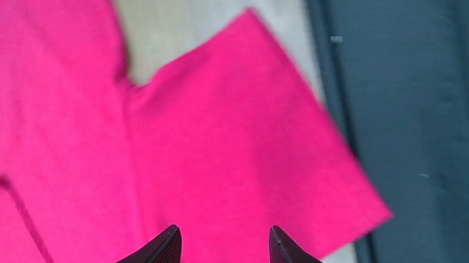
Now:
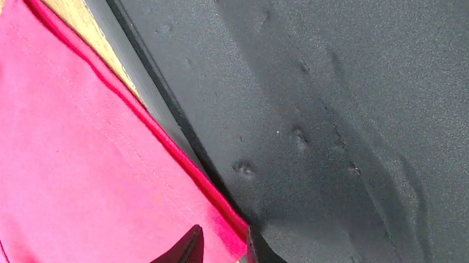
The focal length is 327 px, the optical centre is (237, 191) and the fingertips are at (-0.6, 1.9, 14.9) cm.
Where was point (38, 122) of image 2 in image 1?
[222, 102]
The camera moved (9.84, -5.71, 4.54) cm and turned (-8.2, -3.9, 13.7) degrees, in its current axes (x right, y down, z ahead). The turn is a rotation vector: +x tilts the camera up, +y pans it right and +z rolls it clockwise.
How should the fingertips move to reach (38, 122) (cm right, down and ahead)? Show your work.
Same point in image 1: (222, 102)
Lens distortion: small
Without the rotation = (222, 102) rotated by (8.2, 3.9, -13.7) degrees = (217, 54)
Disparity in x = 217 - 38 = 179 px
Pixels from centre = 217 - 237 = -20 px
Depth = (focal length * move right - pixels from centre * move ahead) / disparity = (327 * 9.84 - (-20) * 4.54) / 179 = (3217.68 - (-90.8)) / 179 = 3308.48 / 179 = 18.5 cm
Right of the camera = (x - centre x) * depth / focal length = (38 - 237) * 18.5 / 327 = -11.3 cm
Down from the camera = (y - centre y) * depth / focal length = (122 - 191) * 18.5 / 327 = -3.9 cm
From the fingertips = (right, down, depth) - fingertips = (-11.3, -3.9, 18.5) - (-0.6, 1.9, 14.9) = (-10.7, -5.8, 3.6) cm
If I closed now, would that point be between the fingertips? no
